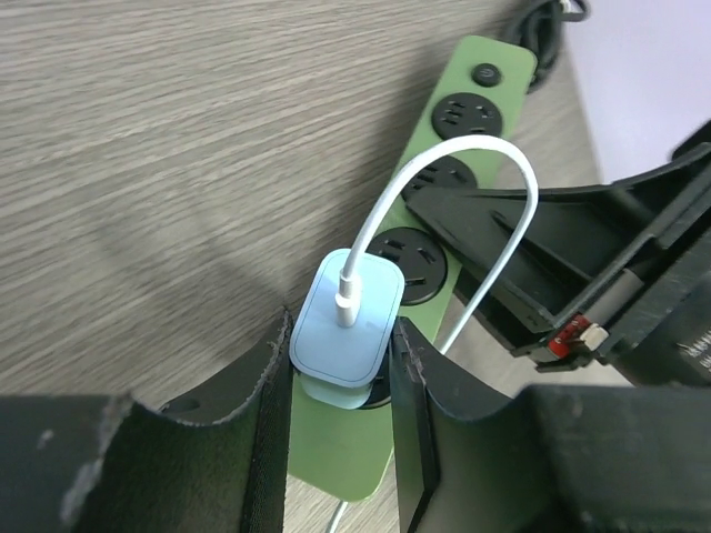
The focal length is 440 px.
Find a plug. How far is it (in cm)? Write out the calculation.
Location: (337, 355)
Endpoints: (300, 313), (387, 341)
Apparent size = √((387 − 300)² + (341 − 313)²) = 91 px
Real size ≈ 2.6 cm
Depth = focal length × real size ÷ apparent size = 440 × 2.6 ÷ 91 = 12.6 cm
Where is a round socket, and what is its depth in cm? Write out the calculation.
Location: (411, 249)
Endpoints: (391, 229), (434, 295)
Apparent size = √((434 − 391)² + (295 − 229)²) = 79 px
Real size ≈ 3.4 cm
Depth = focal length × real size ÷ apparent size = 440 × 3.4 ÷ 79 = 18.9 cm
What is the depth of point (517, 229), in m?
0.168
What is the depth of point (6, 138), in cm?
13.3
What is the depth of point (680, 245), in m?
0.166
